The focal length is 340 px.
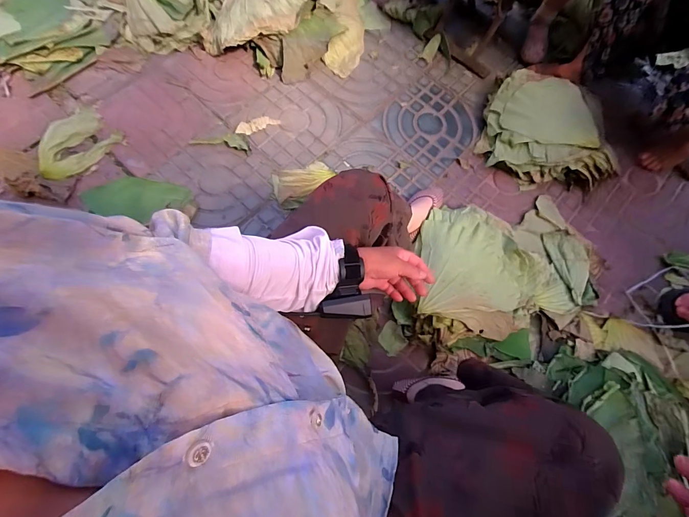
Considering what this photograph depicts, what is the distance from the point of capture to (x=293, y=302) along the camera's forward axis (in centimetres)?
43.3

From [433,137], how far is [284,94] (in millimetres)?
495

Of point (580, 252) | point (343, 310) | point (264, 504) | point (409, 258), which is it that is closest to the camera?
point (264, 504)

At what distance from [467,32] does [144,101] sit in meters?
1.128

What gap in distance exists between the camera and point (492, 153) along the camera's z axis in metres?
1.019

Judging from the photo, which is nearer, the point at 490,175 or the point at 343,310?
the point at 343,310

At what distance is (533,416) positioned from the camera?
0.390 m

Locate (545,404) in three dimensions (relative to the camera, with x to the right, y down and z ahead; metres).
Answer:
(0.239, 0.174, 0.400)

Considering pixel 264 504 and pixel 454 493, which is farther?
pixel 454 493

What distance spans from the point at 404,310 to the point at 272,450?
658 mm

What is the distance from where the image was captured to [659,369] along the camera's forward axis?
843 millimetres

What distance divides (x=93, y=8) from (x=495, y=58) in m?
1.368

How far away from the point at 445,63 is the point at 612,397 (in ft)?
3.582

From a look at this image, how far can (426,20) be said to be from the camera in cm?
121.9

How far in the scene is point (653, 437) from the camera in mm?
693

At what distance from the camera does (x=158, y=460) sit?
0.146m

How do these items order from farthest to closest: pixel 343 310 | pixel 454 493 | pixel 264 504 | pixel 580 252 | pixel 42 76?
1. pixel 42 76
2. pixel 580 252
3. pixel 343 310
4. pixel 454 493
5. pixel 264 504

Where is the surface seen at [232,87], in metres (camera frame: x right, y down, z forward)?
(-0.357, -0.548, 1.073)

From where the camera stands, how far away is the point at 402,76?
3.707ft

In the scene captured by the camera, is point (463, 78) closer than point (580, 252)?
No

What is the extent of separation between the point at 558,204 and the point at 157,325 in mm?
1133

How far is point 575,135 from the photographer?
98.2 centimetres

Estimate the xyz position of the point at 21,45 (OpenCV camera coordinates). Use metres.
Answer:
(-0.984, -0.650, 1.024)
